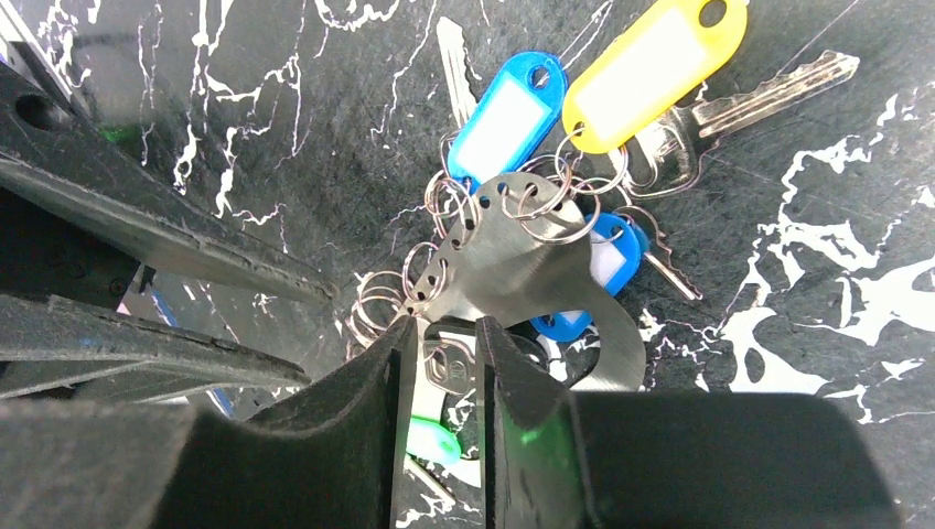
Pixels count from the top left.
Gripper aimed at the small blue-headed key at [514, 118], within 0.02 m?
No

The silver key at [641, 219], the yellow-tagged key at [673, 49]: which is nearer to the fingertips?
The silver key — that one's closer.

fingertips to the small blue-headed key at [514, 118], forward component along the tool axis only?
0.040 m more.

